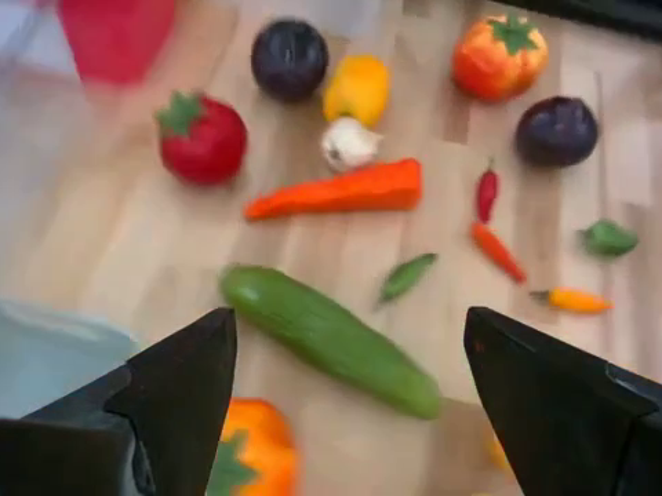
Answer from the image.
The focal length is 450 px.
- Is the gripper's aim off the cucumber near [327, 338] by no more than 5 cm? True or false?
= false
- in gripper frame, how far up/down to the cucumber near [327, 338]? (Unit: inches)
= down by 4
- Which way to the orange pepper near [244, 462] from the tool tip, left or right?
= left
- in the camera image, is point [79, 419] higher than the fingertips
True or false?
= false
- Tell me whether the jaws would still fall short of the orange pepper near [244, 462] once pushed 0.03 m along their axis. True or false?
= true
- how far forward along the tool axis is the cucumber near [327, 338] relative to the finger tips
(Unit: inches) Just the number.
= 6
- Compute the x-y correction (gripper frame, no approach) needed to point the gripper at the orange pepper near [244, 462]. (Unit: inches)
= left by 2, down by 5
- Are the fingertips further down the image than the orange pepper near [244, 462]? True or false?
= false
